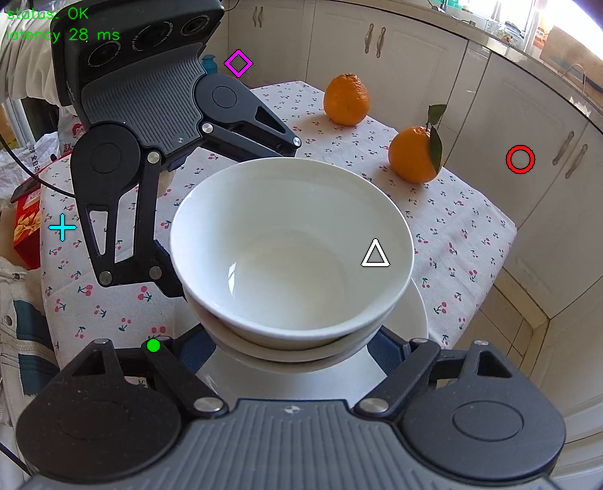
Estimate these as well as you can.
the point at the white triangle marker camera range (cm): 13.1
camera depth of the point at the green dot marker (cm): 8.5
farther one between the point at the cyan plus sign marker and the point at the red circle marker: point at the red circle marker
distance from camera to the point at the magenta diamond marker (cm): 158.3
